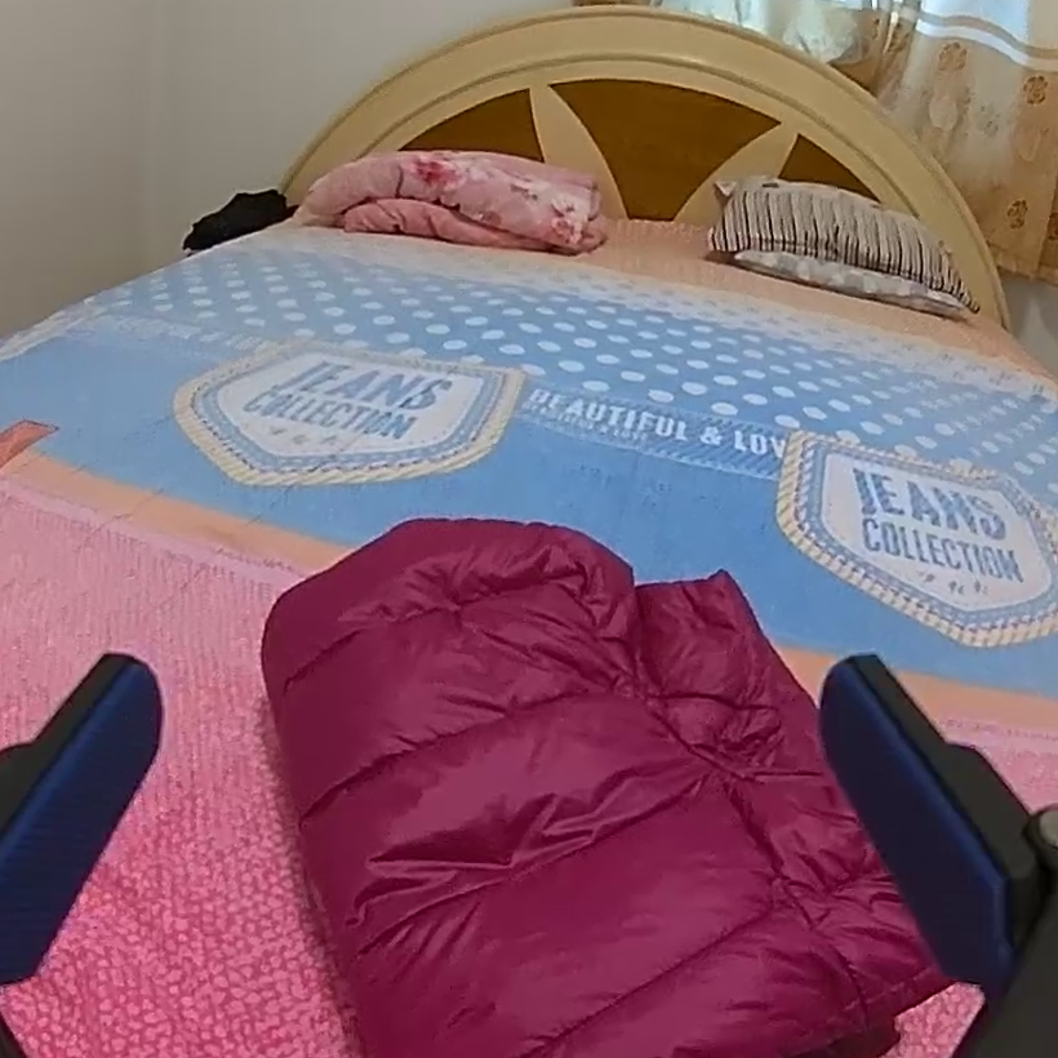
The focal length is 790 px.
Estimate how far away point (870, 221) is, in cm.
151.3
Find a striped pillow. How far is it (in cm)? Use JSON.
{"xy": [767, 213], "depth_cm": 151.6}
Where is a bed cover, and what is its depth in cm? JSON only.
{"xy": [121, 475], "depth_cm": 58.1}
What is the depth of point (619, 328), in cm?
105.3
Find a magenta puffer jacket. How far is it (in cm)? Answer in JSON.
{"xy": [609, 906], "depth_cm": 19.8}
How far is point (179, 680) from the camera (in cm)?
39.8
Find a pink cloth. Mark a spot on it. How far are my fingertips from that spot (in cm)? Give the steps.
Where the fingertips would meet: at (482, 637), depth ≈ 13.1 cm
Pink cloth: at (502, 201), depth ≈ 140.1 cm
Ahead = object depth - fingertip depth = 140.1 - 13.1 = 127.0 cm
Right of the fingertips ≈ 3.5 cm
Down from the fingertips ≈ -45.4 cm
Straight-line distance = √(ahead² + right² + down²) = √(127.0² + 3.5² + (-45.4)²) = 134.9 cm
